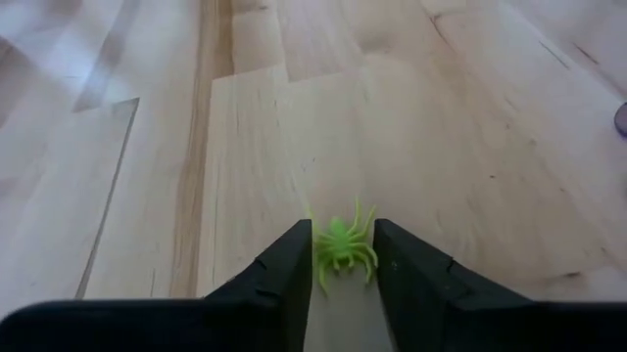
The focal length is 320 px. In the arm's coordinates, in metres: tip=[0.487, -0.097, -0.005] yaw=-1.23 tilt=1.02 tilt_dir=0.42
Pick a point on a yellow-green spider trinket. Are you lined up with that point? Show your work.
Yellow-green spider trinket: pixel (342, 243)
Where the gripper would land if lowered vertically: (346, 237)
Error right in the image ≈ -0.002 m
Error up in the image ≈ -0.002 m
Image right, in the arm's axes = (cos(yaw), sin(yaw)) = (cos(-1.23), sin(-1.23)) = (0.334, -0.942)
Image up, in the arm's axes = (-sin(yaw), cos(yaw)) = (0.942, 0.334)
Move = error right * image right + error up * image up = -0.002 * (0.334, -0.942) + (-0.002) * (0.942, 0.334) = (-0.003, 0.001) m
Goal = tip + move = (0.487, -0.097) + (-0.003, 0.001) = (0.484, -0.096) m
Length of the move = sqrt((-0.003)^2 + 0.001^2) = 0.003 m
Lined up (within 0.02 m)? 0.003 < 0.02, so yes
